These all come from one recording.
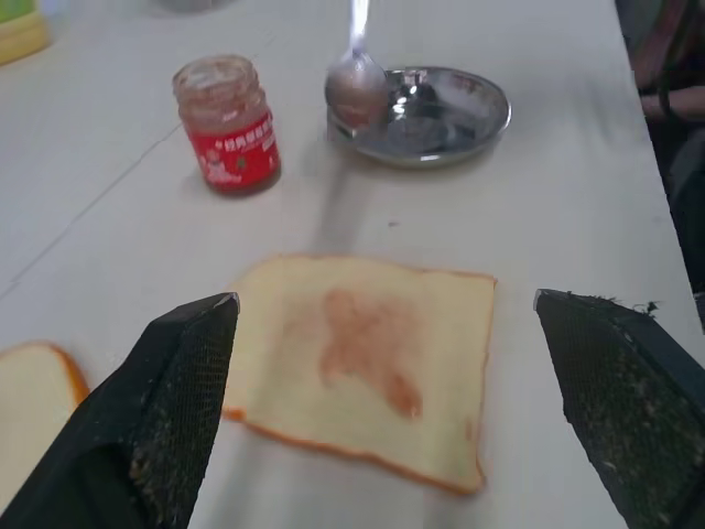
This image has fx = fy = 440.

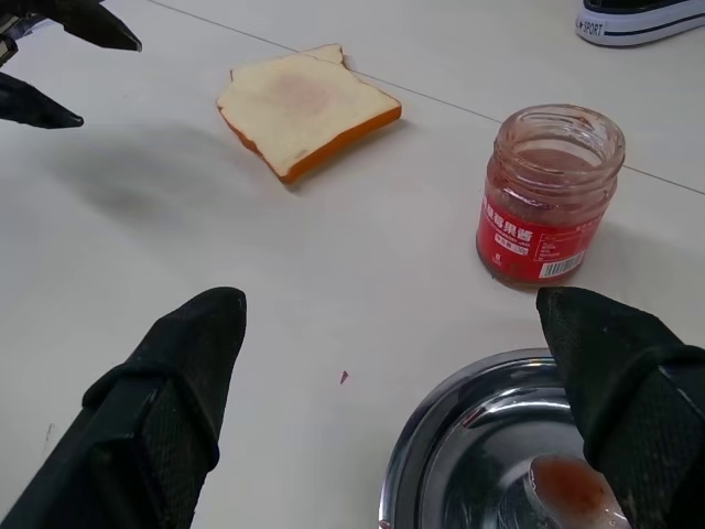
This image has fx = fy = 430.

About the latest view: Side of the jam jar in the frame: right.
